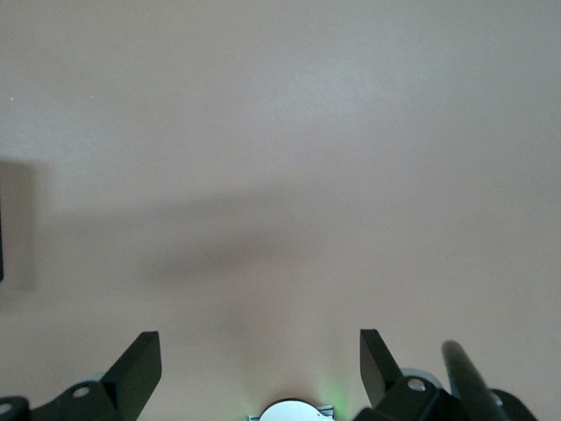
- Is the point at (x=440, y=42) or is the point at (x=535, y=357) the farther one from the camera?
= point at (x=535, y=357)
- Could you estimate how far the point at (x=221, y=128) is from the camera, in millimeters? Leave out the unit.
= 602
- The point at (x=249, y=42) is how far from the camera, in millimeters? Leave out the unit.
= 569
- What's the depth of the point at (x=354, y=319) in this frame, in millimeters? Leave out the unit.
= 679
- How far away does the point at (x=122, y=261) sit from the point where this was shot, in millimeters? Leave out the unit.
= 660
